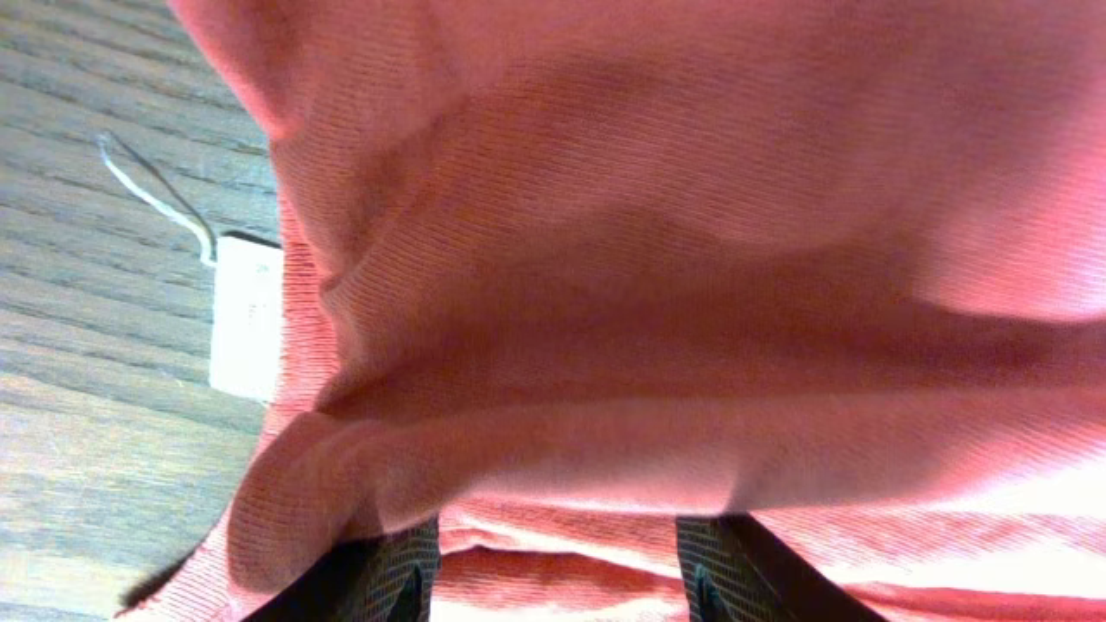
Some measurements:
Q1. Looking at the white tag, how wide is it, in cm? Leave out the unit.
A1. 1.1

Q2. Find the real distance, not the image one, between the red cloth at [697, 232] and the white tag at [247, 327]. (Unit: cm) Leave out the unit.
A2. 7.5

